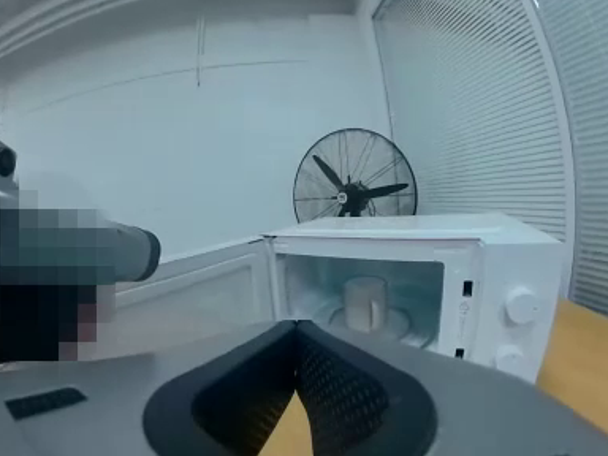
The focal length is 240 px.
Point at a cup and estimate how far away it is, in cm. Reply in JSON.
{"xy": [366, 303], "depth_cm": 40.0}
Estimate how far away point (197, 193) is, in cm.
166.5
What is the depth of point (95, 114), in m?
1.586
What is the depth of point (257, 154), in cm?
168.6
